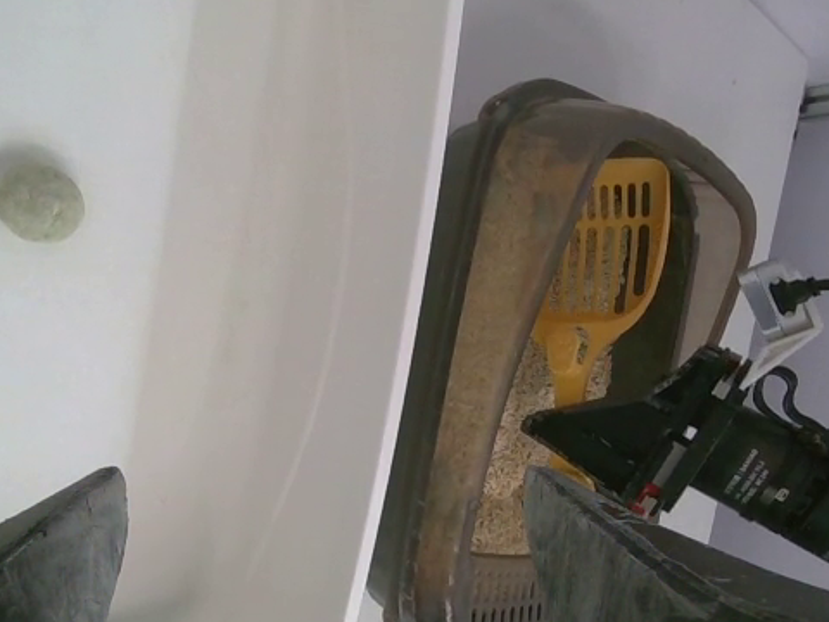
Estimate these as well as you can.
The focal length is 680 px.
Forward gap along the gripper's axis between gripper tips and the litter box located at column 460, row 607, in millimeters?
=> 71 mm.
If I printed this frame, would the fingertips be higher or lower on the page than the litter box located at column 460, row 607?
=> Higher.
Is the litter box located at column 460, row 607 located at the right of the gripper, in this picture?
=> Yes.
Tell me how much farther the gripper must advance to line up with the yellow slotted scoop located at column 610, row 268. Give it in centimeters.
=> 25.1 cm.
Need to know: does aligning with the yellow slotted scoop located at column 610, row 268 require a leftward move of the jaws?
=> No.
